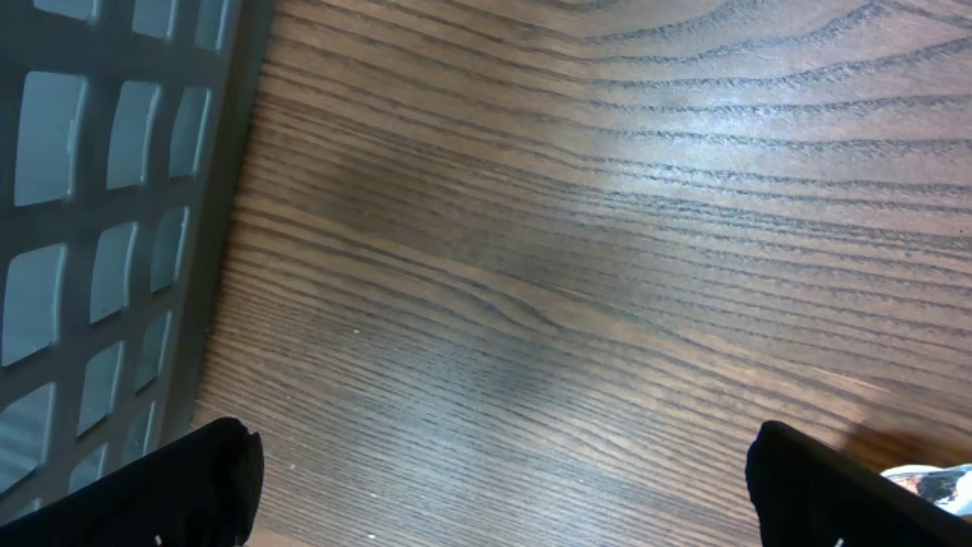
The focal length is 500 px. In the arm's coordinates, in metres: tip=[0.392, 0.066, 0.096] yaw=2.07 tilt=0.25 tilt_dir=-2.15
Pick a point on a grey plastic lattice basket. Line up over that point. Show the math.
Grey plastic lattice basket: at (123, 116)
Spot straight below the gripper: (517, 298)
Offset right in the image ≈ -0.085 m
Offset up in the image ≈ 0.063 m
Image right, in the arm's axes = (cos(yaw), sin(yaw)) = (cos(2.07), sin(2.07)) = (-0.479, 0.878)
Image up, in the arm's axes = (-sin(yaw), cos(yaw)) = (-0.878, -0.479)
Move = offset right * image right + offset up * image up = -0.085 * (-0.479, 0.878) + 0.063 * (-0.878, -0.479) = (-0.015, -0.105) m
New position = tip + move = (0.392, 0.066) + (-0.015, -0.105) = (0.377, -0.039) m
Length of the move = sqrt((-0.015)^2 + (-0.105)^2) = 0.106 m
Lined up to begin with (within 0.02 m)? 0.106 >= 0.02, so no
